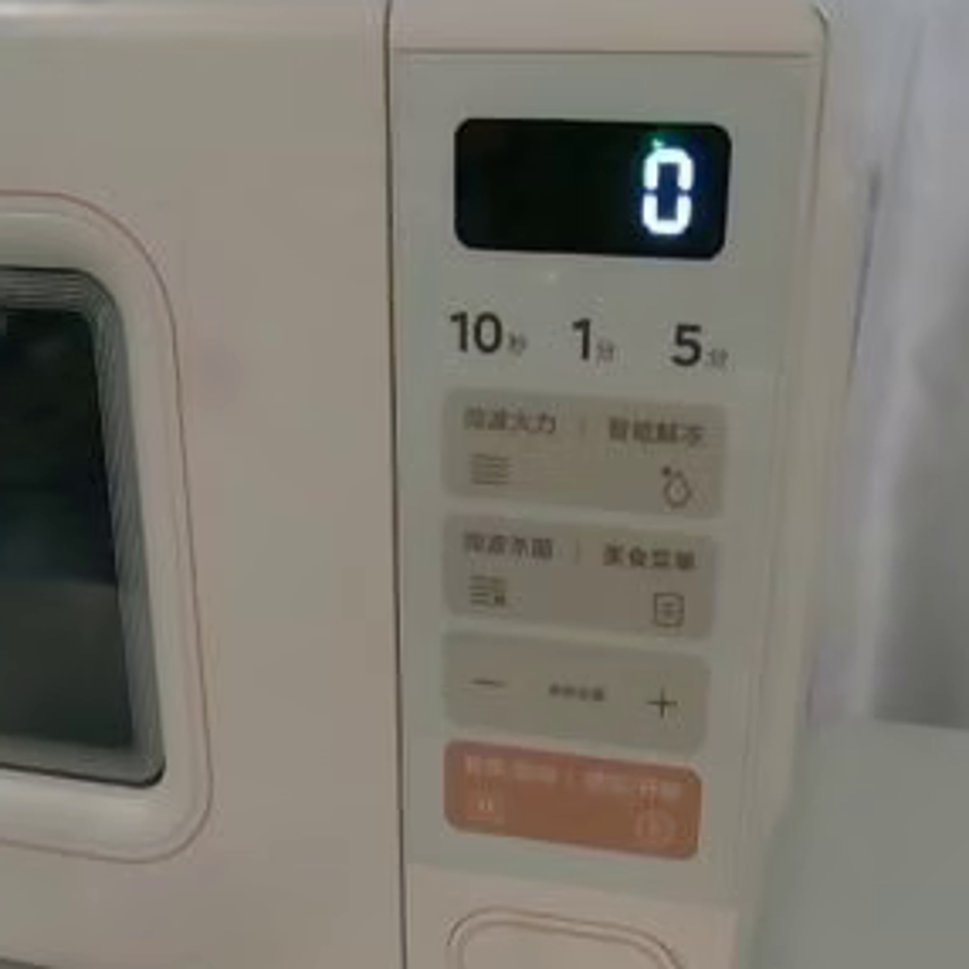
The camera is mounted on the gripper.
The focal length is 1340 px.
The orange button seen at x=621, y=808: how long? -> 5.9 cm.
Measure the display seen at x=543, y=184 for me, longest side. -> 5.1 cm.
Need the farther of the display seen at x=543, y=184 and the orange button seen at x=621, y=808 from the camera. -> The orange button.
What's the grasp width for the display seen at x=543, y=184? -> 2.3 cm.
